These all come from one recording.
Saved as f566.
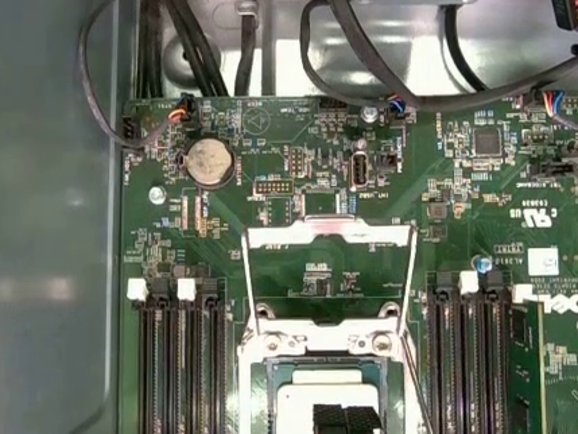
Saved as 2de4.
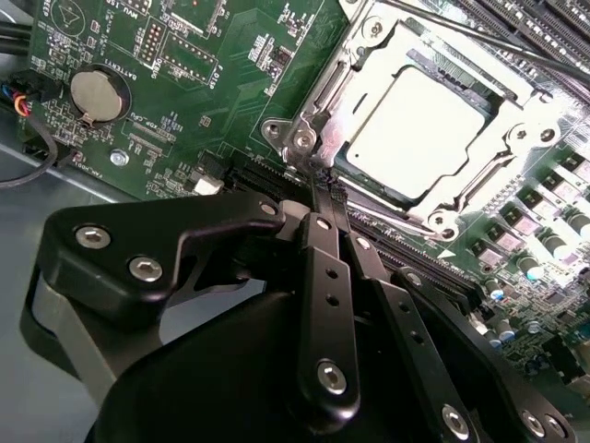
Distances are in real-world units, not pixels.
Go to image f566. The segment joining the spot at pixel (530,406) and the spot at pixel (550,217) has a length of 3.1 in.
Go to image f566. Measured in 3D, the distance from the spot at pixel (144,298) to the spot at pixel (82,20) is 4.4 in.
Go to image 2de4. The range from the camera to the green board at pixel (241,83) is 5.6 in.
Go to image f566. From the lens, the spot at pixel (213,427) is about 9.1 in away.
